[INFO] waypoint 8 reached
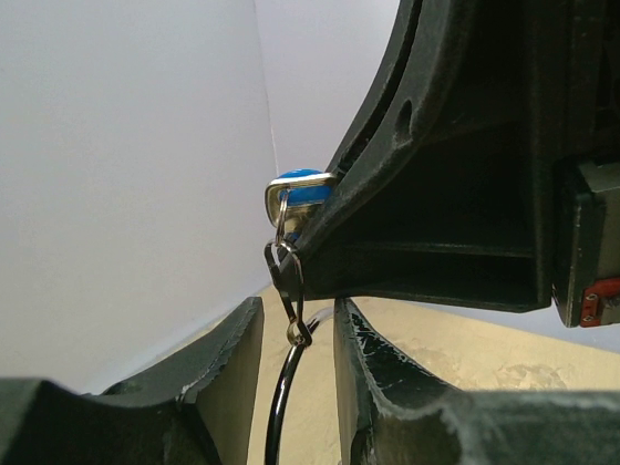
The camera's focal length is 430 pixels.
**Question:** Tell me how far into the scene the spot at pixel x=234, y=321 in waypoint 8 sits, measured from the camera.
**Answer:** 4.6 in or so.

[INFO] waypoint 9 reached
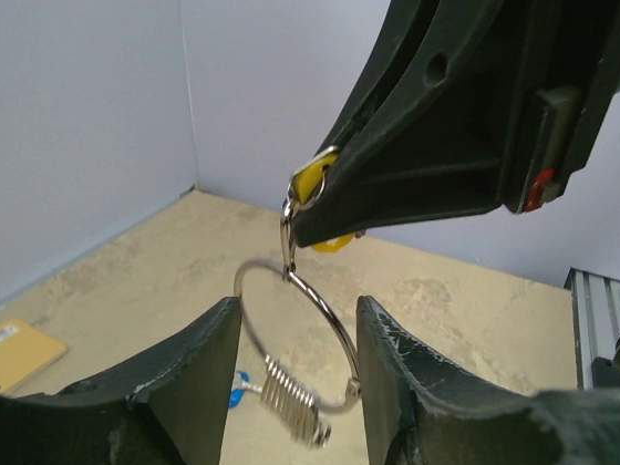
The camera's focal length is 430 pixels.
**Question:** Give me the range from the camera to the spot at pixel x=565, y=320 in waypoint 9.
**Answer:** I'd say 22.8 in.

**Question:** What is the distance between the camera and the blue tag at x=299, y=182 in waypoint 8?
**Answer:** Roughly 4.9 in from the viewpoint.

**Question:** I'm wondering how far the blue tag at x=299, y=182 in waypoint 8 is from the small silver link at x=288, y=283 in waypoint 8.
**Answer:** It comes to 1.3 in.

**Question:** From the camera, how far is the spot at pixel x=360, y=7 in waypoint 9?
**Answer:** 24.9 in or so.

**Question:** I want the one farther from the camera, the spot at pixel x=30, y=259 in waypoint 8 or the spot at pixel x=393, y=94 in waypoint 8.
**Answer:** The spot at pixel x=30, y=259 in waypoint 8 is further away.

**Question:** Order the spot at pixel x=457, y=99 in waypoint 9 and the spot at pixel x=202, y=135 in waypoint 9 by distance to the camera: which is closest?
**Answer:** The spot at pixel x=457, y=99 in waypoint 9 is closer to the camera.

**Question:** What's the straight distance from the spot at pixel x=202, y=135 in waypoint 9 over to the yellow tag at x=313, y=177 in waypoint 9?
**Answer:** Roughly 30.7 in.

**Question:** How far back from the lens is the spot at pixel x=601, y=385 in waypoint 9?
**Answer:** 18.6 in or so.

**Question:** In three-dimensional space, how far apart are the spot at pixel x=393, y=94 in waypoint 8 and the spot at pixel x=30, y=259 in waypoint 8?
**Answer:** Close to 23.3 in.

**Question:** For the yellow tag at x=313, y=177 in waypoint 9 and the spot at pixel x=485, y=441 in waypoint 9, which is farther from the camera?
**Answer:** That would be the yellow tag at x=313, y=177 in waypoint 9.

